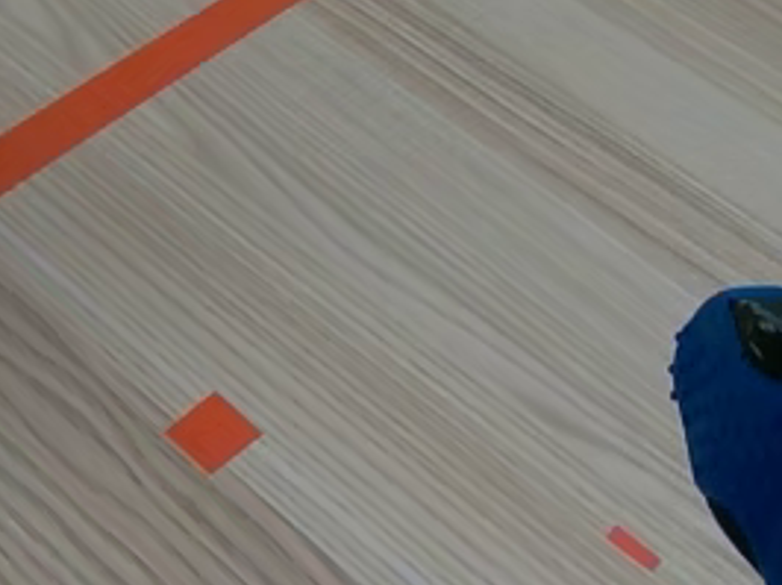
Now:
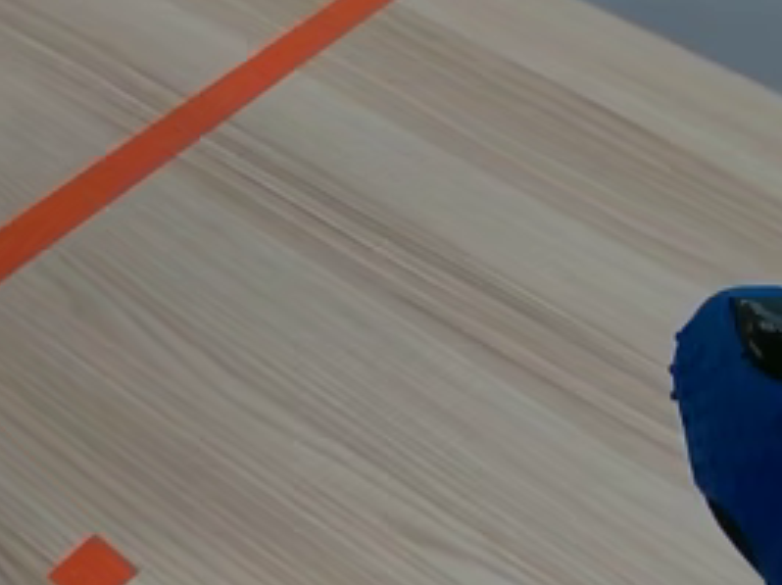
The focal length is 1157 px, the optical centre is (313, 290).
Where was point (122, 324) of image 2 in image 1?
[246, 172]
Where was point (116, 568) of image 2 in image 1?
[237, 430]
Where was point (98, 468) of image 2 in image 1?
[219, 323]
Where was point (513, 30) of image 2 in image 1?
out of view
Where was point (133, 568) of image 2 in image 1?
[256, 431]
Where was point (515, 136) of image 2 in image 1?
[671, 3]
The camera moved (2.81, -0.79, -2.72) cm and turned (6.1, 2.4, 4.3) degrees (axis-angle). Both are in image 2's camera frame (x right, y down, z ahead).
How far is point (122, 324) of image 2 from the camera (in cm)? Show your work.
In image 1: (246, 172)
Lens distortion: small
Without the rotation = (246, 172) rotated by (-6.1, -2.4, -4.3) degrees = (194, 302)
Disparity in x = 194 - 122 = 72 px
Pixels from centre = 194 - 313 = -119 px
Depth = (focal length * move right - pixels from centre * move ahead) / disparity = (1157 * 2.81 - (-119) * (-2.72)) / 72 = (3251.17 - 323.68) / 72 = 2927.49 / 72 = 40.7 cm
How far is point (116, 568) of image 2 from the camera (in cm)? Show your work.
In image 1: (237, 430)
Lens distortion: small
Without the rotation = (237, 430) rotated by (-6.1, -2.4, -4.3) degrees = (202, 565)
Disparity in x = 202 - 116 = 86 px
Pixels from centre = 202 - 313 = -111 px
Depth = (focal length * move right - pixels from centre * move ahead) / disparity = (1157 * 2.81 - (-111) * (-2.72)) / 86 = (3251.17 - 301.92) / 86 = 2949.25 / 86 = 34.3 cm
